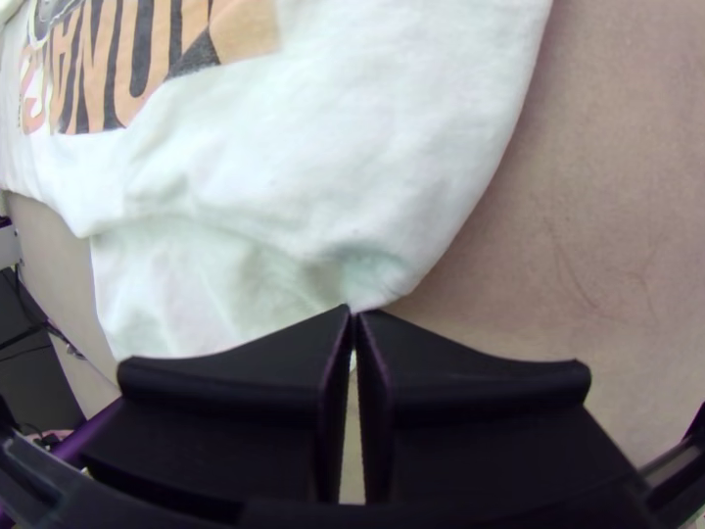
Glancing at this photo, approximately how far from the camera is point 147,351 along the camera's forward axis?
14.4 centimetres

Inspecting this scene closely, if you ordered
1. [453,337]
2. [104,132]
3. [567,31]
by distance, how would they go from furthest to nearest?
[104,132], [453,337], [567,31]

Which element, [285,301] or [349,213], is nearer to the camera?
[349,213]

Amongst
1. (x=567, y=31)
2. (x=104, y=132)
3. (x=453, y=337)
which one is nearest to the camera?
(x=567, y=31)

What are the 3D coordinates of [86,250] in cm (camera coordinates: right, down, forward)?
(-19.9, -0.4, 19.4)

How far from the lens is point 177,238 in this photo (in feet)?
0.396

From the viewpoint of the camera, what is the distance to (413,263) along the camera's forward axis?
0.308ft

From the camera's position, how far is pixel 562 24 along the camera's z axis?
0.067 m

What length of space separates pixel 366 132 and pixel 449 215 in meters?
0.032

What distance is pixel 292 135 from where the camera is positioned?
0.302ft

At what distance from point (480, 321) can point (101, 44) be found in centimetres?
24.6

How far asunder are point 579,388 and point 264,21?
0.399ft

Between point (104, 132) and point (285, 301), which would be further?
point (104, 132)

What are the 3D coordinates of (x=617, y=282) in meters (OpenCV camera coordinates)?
(0.090, 0.009, 0.089)

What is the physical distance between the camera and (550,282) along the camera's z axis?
0.098 meters

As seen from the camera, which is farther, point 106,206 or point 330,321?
point 106,206

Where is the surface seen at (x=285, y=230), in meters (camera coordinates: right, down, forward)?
(-0.021, -0.010, 0.101)

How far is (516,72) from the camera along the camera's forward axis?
0.070 m

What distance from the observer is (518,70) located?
0.227ft

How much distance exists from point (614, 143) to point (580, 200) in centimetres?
2.2

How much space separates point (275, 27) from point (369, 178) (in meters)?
0.057

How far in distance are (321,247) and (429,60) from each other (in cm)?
6.1

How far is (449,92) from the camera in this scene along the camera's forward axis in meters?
0.076
